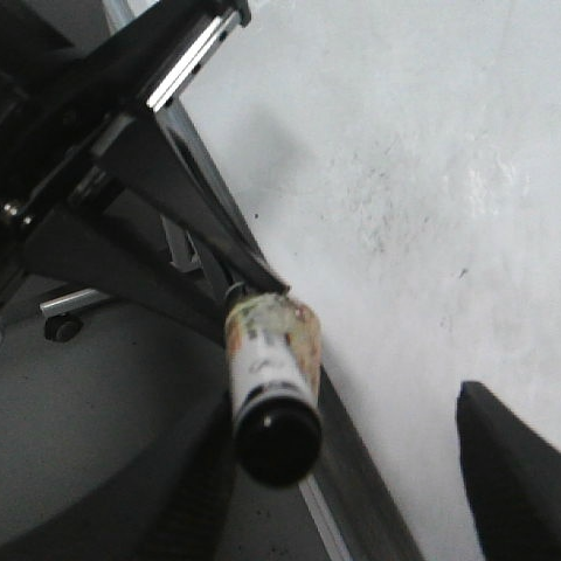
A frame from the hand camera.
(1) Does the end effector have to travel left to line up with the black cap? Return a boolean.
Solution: true
